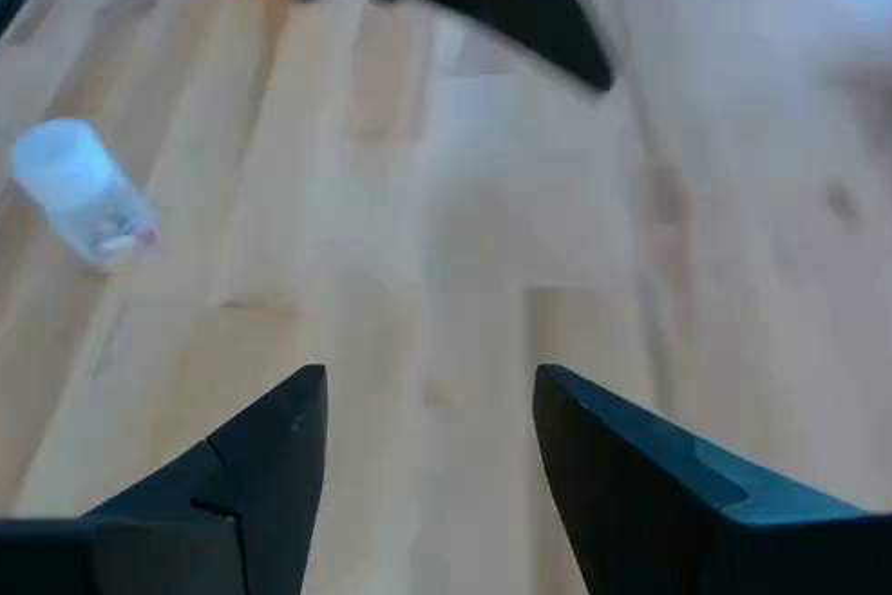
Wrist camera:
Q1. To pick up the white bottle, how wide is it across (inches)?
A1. approximately 1.2 inches

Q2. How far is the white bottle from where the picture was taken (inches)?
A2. approximately 8.4 inches

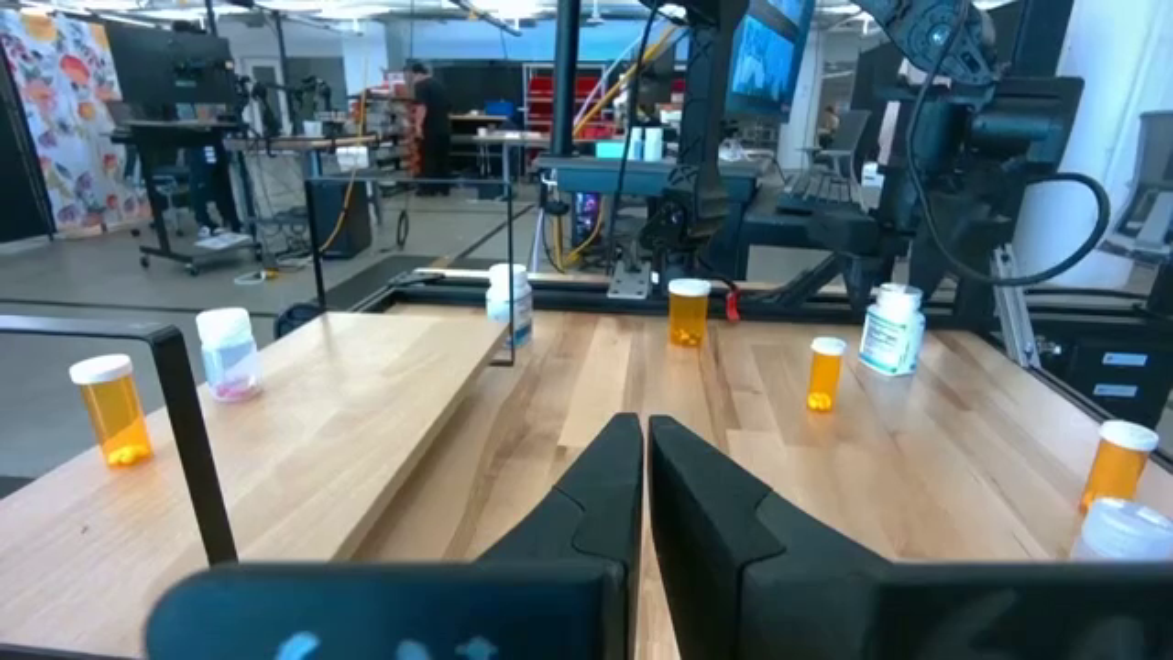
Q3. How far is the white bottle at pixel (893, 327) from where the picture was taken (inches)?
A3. approximately 23.0 inches

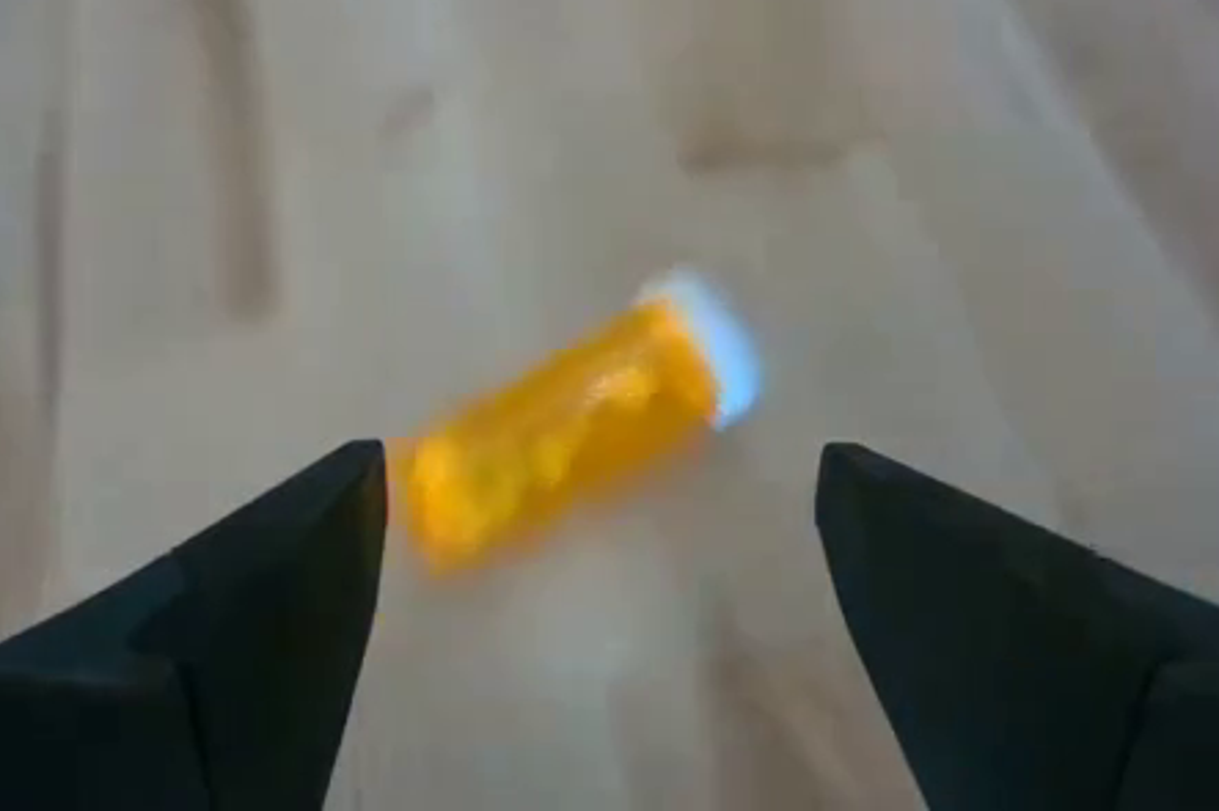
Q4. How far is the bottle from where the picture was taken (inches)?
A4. approximately 5.8 inches

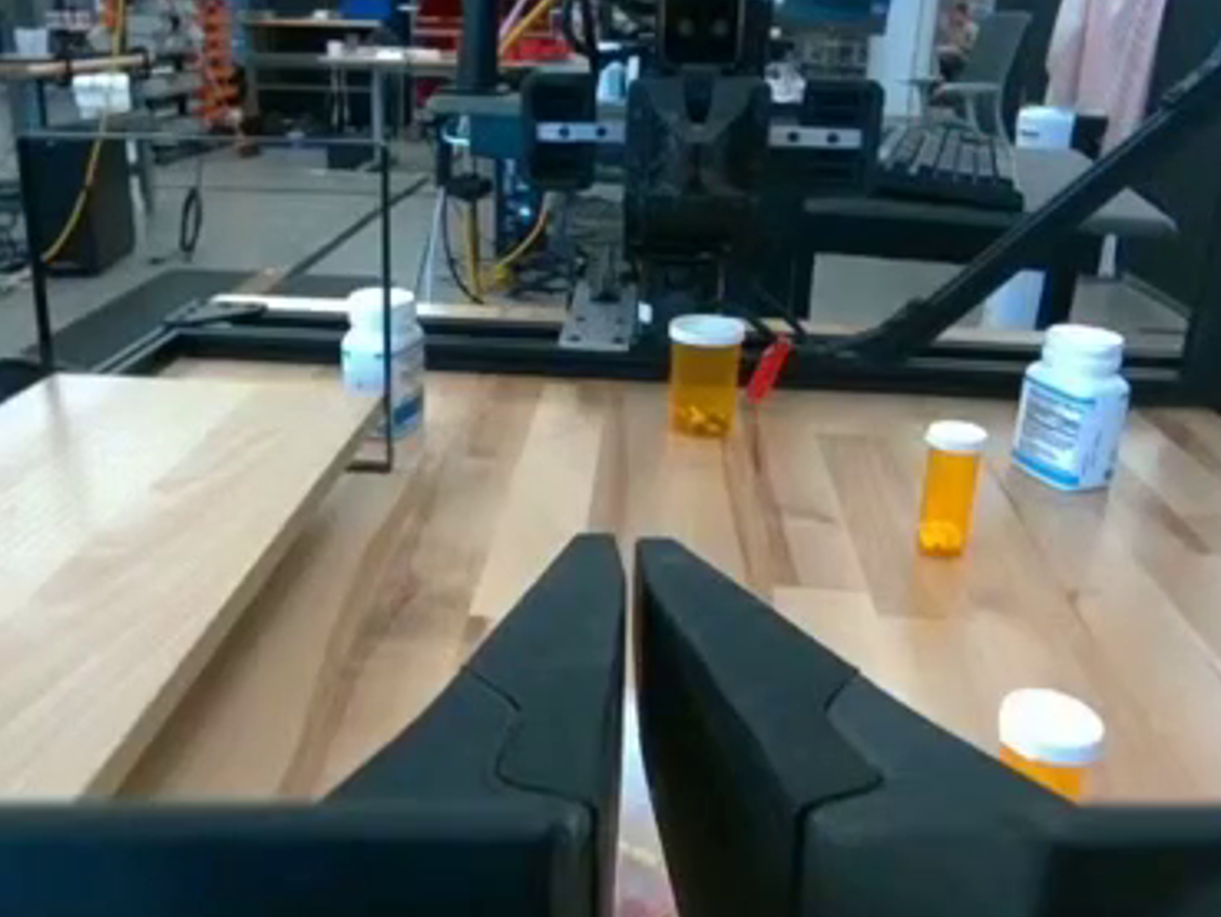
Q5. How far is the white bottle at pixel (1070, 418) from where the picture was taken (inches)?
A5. approximately 23.3 inches

